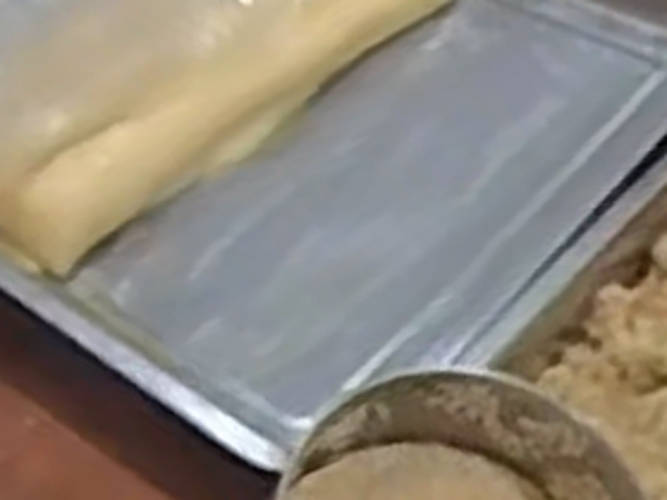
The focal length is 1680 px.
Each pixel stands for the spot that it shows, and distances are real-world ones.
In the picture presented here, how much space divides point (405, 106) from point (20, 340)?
0.827ft

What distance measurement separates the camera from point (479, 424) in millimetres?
629

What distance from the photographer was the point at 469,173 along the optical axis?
841 millimetres

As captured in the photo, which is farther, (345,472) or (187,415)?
(187,415)

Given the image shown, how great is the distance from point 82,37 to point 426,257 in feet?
0.67

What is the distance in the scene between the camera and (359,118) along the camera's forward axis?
0.90 metres

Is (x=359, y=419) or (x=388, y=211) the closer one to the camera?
(x=359, y=419)

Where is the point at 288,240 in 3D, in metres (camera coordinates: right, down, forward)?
(-0.022, -0.005, 0.828)

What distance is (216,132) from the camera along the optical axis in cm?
86.4

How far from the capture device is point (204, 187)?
848 mm

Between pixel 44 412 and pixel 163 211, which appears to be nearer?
pixel 44 412

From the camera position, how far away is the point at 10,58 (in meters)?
0.82

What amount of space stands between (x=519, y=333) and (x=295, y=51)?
0.25 metres

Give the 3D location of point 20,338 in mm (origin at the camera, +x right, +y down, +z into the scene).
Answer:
(-145, 41, 775)

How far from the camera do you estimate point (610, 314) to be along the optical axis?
0.74 metres

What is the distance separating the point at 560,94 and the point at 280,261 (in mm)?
184

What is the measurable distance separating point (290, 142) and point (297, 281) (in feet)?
0.33

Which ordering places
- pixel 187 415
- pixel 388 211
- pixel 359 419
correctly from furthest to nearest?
pixel 388 211
pixel 187 415
pixel 359 419

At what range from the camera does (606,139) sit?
2.749 feet

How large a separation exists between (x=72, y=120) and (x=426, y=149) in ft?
0.60

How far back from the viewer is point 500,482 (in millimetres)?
640

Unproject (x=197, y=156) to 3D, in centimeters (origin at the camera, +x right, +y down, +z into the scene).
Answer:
(-6.9, -4.7, 85.4)

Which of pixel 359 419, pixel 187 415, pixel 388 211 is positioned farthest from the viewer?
pixel 388 211
